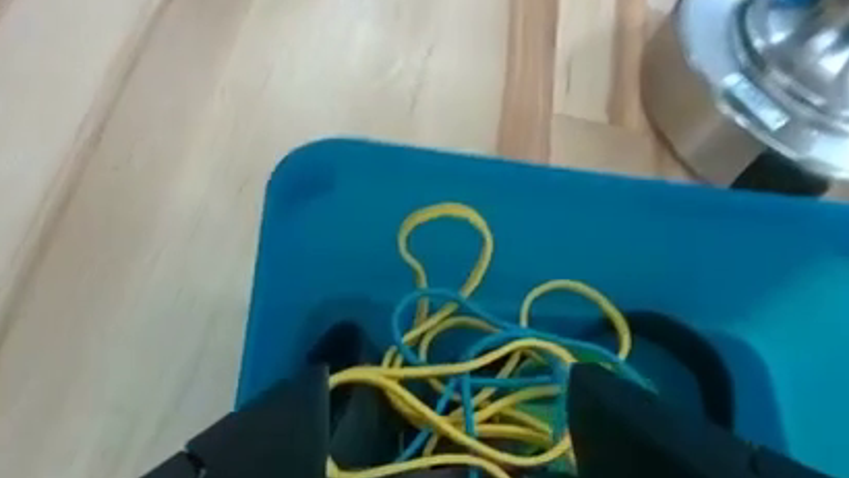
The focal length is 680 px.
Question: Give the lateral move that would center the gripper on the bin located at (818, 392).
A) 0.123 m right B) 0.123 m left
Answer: A

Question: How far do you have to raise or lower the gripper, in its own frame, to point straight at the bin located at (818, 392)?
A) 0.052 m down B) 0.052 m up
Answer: A

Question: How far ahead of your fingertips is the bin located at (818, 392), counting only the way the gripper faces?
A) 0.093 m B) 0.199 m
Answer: A

